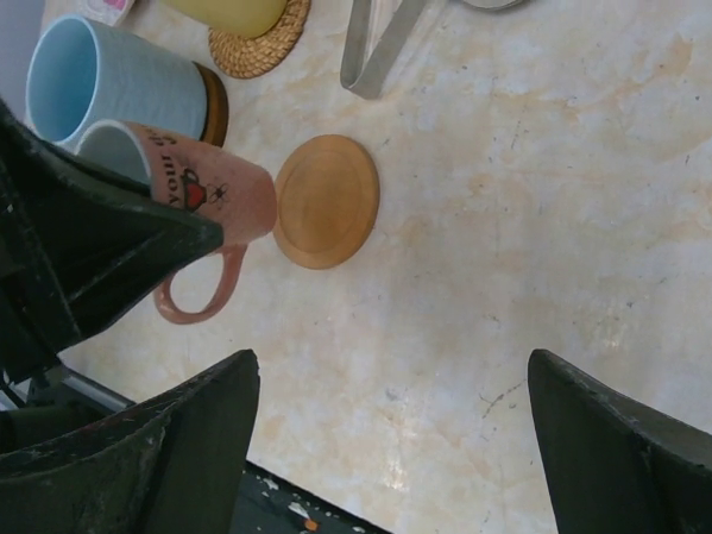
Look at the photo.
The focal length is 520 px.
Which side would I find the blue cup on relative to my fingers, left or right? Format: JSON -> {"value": "left"}
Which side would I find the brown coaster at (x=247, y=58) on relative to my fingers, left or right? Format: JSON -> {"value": "left"}
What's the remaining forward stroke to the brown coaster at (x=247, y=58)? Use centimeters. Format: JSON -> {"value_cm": 31}
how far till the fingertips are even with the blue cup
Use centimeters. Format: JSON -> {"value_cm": 24}
